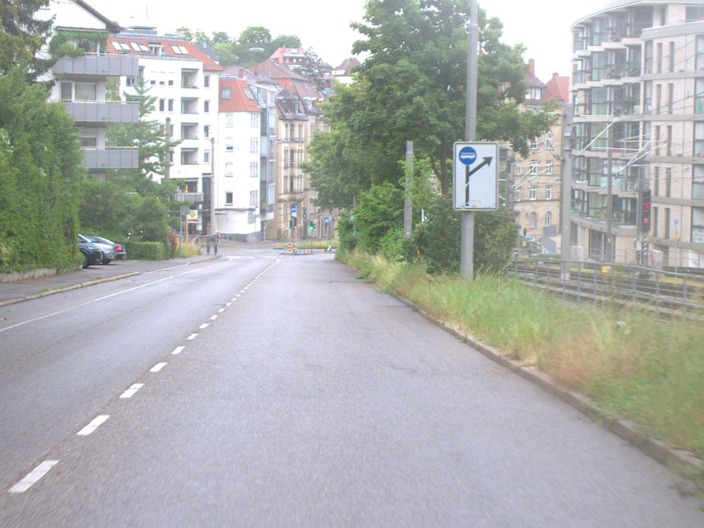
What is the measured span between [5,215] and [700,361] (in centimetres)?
3647

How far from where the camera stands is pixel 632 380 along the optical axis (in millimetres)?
14809

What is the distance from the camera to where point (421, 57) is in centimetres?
4061

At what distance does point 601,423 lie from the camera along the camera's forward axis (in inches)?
548

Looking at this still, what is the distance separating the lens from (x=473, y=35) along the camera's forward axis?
132 ft

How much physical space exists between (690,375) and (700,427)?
129cm

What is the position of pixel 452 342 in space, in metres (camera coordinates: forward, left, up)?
(24.99, -1.54, -1.19)

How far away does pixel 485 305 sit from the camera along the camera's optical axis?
2745 cm

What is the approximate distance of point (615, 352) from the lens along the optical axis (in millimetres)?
15654

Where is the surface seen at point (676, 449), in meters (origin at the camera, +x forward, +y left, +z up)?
(11.44, -2.26, -1.29)

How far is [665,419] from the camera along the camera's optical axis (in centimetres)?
1276

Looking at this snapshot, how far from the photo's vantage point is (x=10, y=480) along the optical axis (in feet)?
33.4

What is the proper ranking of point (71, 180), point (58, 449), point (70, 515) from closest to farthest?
point (70, 515)
point (58, 449)
point (71, 180)

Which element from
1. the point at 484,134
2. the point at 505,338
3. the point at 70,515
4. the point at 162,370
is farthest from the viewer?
the point at 484,134

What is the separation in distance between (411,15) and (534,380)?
23.9m

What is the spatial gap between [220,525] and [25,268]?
39837mm

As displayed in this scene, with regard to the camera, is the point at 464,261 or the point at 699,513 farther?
the point at 464,261

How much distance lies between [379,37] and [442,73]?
2.21 m

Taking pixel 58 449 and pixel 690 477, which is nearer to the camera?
pixel 690 477

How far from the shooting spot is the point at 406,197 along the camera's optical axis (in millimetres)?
62589

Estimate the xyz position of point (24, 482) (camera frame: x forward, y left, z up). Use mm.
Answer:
(10189, 2037, -1352)

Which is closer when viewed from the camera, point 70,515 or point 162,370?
point 70,515

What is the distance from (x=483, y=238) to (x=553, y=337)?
16.4m
